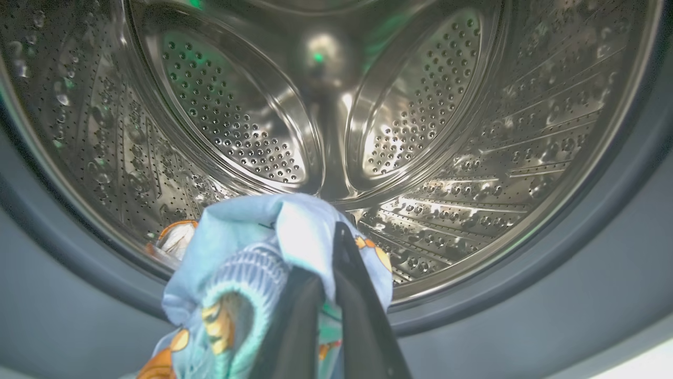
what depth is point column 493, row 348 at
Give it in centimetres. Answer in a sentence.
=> From the viewpoint of this photo, point column 493, row 348 is 15.3 cm away.
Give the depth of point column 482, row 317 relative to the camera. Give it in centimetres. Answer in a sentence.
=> The image puts point column 482, row 317 at a depth of 16.9 cm.
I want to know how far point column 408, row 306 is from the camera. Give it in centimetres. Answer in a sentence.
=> Seen from the camera, point column 408, row 306 lies at a depth of 20.8 cm.
